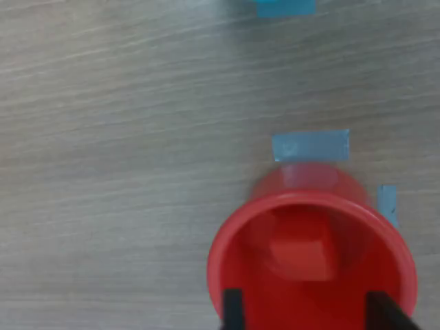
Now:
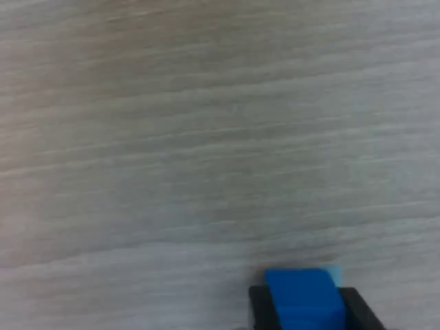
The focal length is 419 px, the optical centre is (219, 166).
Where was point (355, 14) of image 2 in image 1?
out of view
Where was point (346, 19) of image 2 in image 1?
out of view
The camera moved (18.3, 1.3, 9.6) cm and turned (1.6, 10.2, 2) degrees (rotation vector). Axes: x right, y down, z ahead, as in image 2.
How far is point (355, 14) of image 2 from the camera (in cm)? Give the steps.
Same point in image 1: out of view, so can't triangulate
Depth by eye ≈ 14.4 cm
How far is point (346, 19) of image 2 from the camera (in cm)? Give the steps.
Same point in image 1: out of view, so can't triangulate
Depth by eye ≈ 14.4 cm
